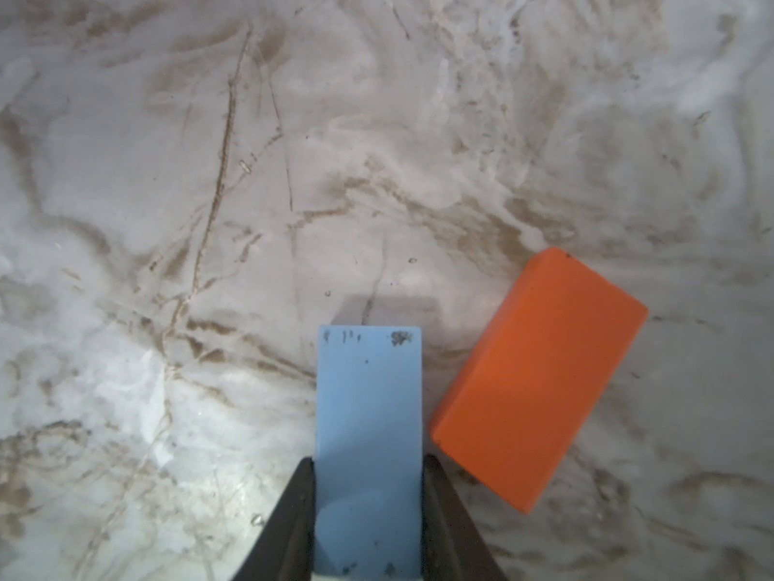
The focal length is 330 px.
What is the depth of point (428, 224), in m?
0.107
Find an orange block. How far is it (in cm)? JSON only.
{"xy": [512, 412], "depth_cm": 8.5}
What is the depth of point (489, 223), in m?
0.105
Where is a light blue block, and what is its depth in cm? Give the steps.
Pixel: (370, 424)
Edges: (316, 452), (422, 453)
Size in pixels = sqrt((422 - 316)^2 + (453 - 452)^2) = 106 px
Physical size: about 2.8 cm
Depth = focal length * physical size / size in pixels = 330 * 2.8 / 106 = 8.7 cm
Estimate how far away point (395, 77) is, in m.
0.113
